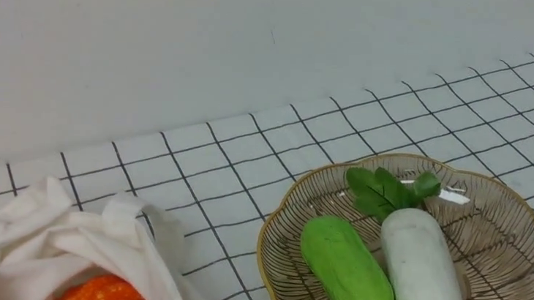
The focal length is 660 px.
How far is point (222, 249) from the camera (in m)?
0.551
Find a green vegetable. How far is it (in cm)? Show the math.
Location: (341, 263)
Edges: (323, 286), (372, 256)
Size in the image = sqrt((372 - 323)^2 + (286 - 256)^2) = 57 px
True size ≈ 4.3 cm
Depth = focal length * true size / size in the image = 660 * 4.3 / 57 = 49.8 cm
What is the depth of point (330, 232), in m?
0.511
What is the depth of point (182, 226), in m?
0.530
